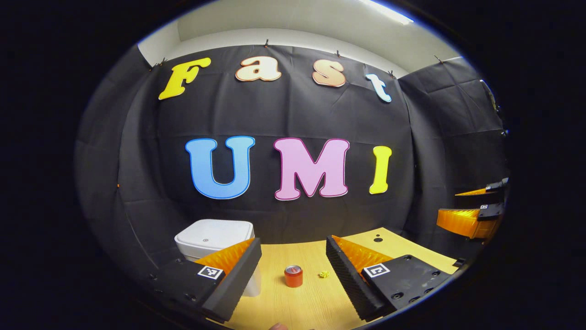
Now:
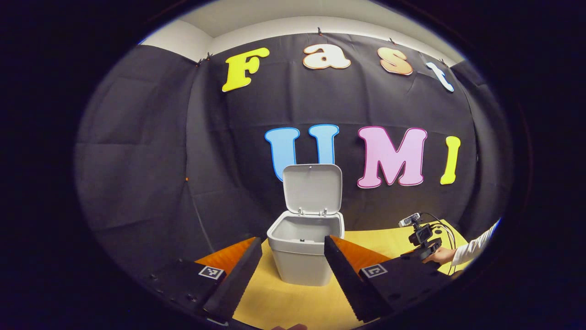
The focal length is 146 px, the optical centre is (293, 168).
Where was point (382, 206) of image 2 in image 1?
[305, 218]
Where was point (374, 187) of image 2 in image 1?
[293, 199]
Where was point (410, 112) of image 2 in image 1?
[333, 124]
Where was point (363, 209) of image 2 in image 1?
[286, 222]
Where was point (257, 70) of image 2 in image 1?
[193, 80]
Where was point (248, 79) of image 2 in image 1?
[182, 89]
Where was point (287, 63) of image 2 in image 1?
[221, 74]
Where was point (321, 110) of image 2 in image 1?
[240, 122]
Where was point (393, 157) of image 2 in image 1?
[311, 169]
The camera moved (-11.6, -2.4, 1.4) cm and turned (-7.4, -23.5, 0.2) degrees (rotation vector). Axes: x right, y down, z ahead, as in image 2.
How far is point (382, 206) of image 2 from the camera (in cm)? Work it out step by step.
Match in image 1: (305, 218)
Lens distortion: too large to triangulate
Depth ~ 62.5 cm
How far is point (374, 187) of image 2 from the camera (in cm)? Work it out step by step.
Match in image 1: (293, 199)
Lens distortion: too large to triangulate
Depth ~ 60.8 cm
